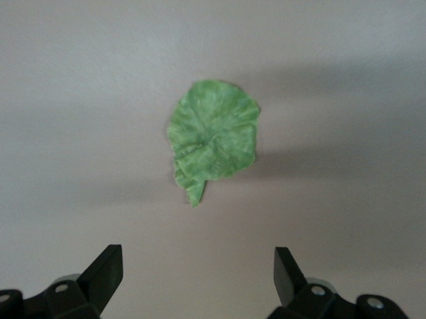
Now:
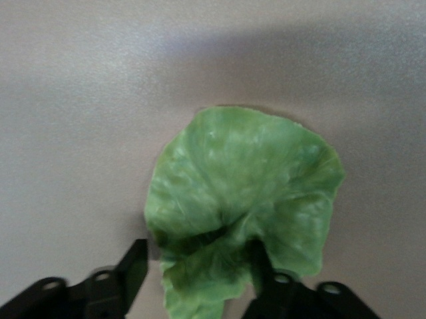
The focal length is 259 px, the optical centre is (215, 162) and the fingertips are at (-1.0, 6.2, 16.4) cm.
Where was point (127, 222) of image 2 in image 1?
[159, 136]
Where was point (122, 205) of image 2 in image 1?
[157, 127]
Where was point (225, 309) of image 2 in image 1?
[204, 185]
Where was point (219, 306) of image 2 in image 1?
[202, 183]
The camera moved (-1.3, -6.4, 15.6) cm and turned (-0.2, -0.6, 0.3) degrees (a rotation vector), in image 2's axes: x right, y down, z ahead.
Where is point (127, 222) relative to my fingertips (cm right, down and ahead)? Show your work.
Same point in image 1: (159, 136)
Lens distortion: small
With the camera's turn undone = (159, 136) rotated by (0.2, 0.6, -0.3) degrees = (162, 135)
Disparity in y = 135 - 222 = -87 px
Pixels from centre = 135 - 162 = -27 px
Depth = (focal length * move down - pixels from centre * move ahead) / disparity = (259 * (-6.4) - (-27) * 15.6) / (-87) = (-1657.6 - (-421.2)) / (-87) = -1236.4 / (-87) = 14.2 cm
Right of the camera = (x - centre x) * depth / focal length = (127 - 215) * 14.2 / 259 = -4.8 cm
Down from the camera = (y - centre y) * depth / focal length = (222 - 162) * 14.2 / 259 = 3.3 cm
Offset = (right, down, depth) - fingertips = (-4.8, 3.3, 14.2) - (-1.0, 6.2, 16.4) = (-3.8, -2.9, -2.2) cm
Would the fingertips close on that exact spot? no
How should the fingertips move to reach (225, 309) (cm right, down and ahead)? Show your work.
Same point in image 1: (204, 185)
Lens distortion: small
With the camera's turn undone = (204, 185) rotated by (0.2, 0.6, -0.3) degrees = (207, 184)
Disparity in y = 184 - 309 = -125 px
Pixels from centre = 184 - 162 = 22 px
Depth = (focal length * move down - pixels from centre * move ahead) / disparity = (259 * (-6.4) - 22 * 15.6) / (-125) = (-1657.6 - 343.2) / (-125) = -2000.8 / (-125) = 16.0 cm
Right of the camera = (x - centre x) * depth / focal length = (225 - 215) * 16.0 / 259 = 0.6 cm
Down from the camera = (y - centre y) * depth / focal length = (309 - 162) * 16.0 / 259 = 9.1 cm
Offset = (right, down, depth) - fingertips = (0.6, 9.1, 16.0) - (-1.0, 6.2, 16.4) = (1.6, 2.9, -0.4) cm
Would the fingertips close on that exact spot? no
